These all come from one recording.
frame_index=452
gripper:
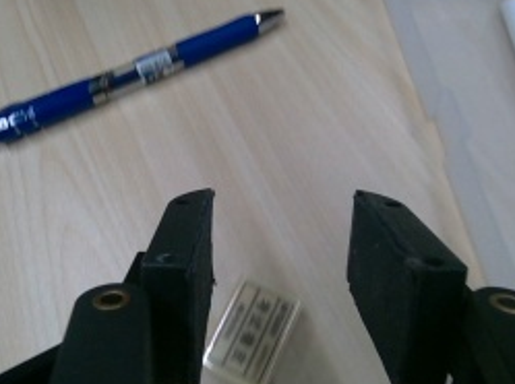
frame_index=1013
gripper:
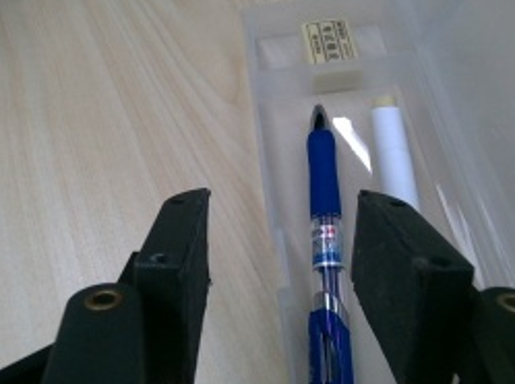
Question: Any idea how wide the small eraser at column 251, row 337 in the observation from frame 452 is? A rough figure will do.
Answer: 2 centimetres

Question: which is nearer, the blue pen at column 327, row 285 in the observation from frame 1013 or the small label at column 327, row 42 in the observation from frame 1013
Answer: the blue pen

